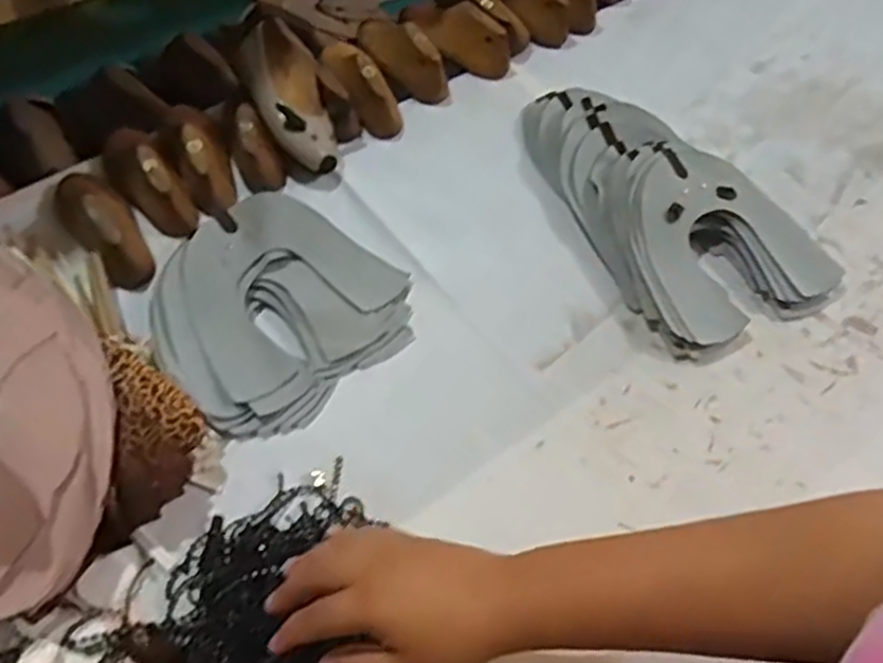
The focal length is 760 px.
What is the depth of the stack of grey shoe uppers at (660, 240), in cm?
67.6
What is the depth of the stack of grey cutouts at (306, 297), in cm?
60.6
